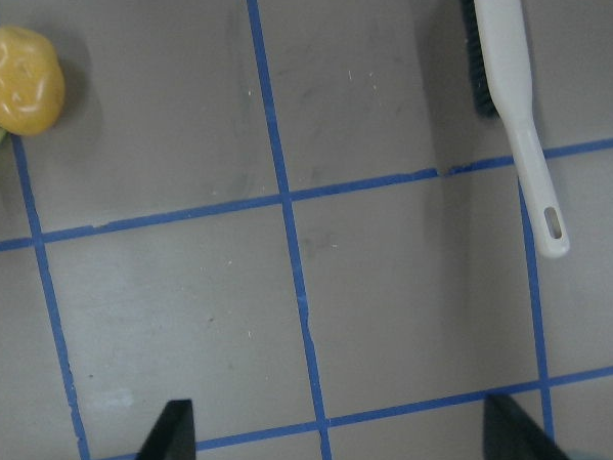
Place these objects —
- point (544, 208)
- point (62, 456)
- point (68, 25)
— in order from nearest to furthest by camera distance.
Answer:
1. point (544, 208)
2. point (68, 25)
3. point (62, 456)

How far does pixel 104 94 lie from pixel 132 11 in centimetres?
8.2

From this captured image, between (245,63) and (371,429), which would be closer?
(245,63)

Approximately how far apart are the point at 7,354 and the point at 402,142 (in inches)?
17.47

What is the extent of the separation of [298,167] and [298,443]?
283 millimetres

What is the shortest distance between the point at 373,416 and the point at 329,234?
19.6cm

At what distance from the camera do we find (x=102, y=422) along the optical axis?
0.477 metres

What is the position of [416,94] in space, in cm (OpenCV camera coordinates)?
(10.7, -13.2, 46.9)

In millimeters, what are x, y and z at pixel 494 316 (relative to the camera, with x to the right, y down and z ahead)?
(194, 89, 493)

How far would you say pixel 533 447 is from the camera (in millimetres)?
114

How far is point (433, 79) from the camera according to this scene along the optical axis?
0.468 meters

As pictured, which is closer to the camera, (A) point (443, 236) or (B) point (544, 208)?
(B) point (544, 208)

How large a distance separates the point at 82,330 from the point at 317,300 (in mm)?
235

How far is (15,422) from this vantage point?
1.547 ft

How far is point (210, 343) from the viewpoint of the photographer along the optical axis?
0.477 meters

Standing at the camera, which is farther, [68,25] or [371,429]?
[371,429]

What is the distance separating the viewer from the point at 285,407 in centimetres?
48.7

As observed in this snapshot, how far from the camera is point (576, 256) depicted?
19.39 inches

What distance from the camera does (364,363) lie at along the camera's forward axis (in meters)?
0.488

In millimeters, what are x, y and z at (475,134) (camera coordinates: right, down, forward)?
(167, -94, 476)

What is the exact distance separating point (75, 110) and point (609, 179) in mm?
534

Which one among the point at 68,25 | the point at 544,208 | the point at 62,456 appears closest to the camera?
the point at 544,208

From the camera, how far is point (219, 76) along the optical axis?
17.93 inches
